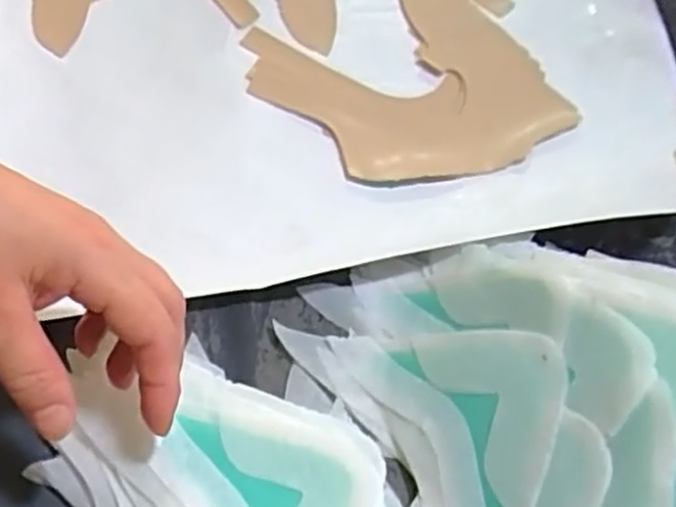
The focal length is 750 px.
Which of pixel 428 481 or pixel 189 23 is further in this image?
pixel 189 23

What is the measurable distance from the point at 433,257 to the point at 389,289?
0.098 feet

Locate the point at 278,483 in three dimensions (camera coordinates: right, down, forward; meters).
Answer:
(-0.027, 0.103, 0.329)

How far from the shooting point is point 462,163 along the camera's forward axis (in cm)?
45.5

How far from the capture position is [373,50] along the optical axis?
0.517 metres

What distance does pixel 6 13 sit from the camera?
1.755 ft

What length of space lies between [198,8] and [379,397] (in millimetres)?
318

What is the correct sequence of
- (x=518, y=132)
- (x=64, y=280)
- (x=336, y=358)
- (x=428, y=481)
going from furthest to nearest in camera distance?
(x=518, y=132), (x=336, y=358), (x=428, y=481), (x=64, y=280)

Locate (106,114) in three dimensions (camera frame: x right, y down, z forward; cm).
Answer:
(-15.7, -9.4, 49.8)

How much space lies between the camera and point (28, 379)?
278 millimetres

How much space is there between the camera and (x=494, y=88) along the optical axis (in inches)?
19.61

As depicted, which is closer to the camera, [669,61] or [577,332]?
[577,332]

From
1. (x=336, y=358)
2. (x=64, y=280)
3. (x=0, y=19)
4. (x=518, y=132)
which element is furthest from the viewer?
(x=0, y=19)

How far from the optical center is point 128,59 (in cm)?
51.8

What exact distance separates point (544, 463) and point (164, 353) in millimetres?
165

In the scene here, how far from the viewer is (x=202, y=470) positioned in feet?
1.090

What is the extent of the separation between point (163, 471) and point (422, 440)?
0.407 ft

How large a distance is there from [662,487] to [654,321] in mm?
67

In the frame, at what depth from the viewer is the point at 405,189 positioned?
452 millimetres

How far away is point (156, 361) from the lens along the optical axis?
297 mm

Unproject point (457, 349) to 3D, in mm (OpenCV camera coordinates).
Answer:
(58, 47, 366)

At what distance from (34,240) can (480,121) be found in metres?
0.297
